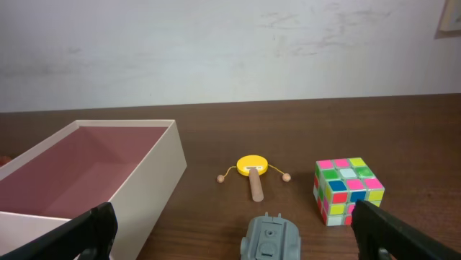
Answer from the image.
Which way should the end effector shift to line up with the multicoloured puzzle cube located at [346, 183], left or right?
right
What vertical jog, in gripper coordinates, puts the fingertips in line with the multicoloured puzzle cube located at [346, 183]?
9.0 centimetres down
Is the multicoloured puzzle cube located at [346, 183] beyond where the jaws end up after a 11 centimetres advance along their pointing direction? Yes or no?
yes
